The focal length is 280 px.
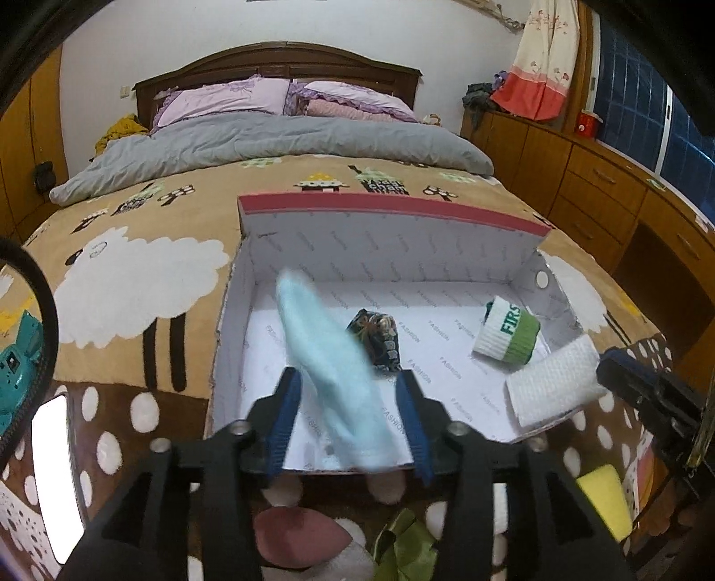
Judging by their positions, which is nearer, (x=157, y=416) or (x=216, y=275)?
(x=157, y=416)

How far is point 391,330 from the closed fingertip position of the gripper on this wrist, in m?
0.06

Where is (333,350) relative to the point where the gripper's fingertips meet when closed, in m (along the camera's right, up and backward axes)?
(-0.007, 0.011, -0.015)

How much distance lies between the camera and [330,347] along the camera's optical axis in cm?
14.6

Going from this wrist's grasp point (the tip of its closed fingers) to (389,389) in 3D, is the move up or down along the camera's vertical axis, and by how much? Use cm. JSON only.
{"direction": "down", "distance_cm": 2.5}

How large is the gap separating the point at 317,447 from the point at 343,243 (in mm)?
154

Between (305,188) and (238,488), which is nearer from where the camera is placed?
(238,488)

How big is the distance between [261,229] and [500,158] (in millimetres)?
1962

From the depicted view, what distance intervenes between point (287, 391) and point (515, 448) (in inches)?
3.31

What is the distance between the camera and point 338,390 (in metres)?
0.13

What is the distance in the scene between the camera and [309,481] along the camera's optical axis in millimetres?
145

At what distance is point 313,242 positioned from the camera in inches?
8.43

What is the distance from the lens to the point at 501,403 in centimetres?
18.3

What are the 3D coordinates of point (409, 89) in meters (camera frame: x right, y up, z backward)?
(0.480, 1.639, -1.557)

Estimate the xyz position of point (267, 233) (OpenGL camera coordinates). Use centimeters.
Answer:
(-6.1, 5.5, -20.1)

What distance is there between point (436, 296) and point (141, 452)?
0.28 m

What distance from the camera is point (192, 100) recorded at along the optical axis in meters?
0.95

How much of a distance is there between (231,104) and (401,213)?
4.310 ft

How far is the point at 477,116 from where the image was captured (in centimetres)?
154.6

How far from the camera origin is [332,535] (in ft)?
0.35

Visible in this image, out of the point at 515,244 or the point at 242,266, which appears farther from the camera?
the point at 515,244

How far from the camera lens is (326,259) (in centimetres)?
23.1

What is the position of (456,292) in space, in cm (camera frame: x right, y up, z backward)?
(11.0, 1.3, -25.7)

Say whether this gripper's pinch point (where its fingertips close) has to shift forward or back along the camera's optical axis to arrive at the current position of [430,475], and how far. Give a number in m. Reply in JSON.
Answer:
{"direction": "back", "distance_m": 0.066}

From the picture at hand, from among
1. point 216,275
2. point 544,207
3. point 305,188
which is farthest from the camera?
point 544,207

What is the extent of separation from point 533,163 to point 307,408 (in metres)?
1.83

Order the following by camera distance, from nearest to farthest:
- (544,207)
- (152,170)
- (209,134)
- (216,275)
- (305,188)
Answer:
(216,275), (305,188), (152,170), (209,134), (544,207)
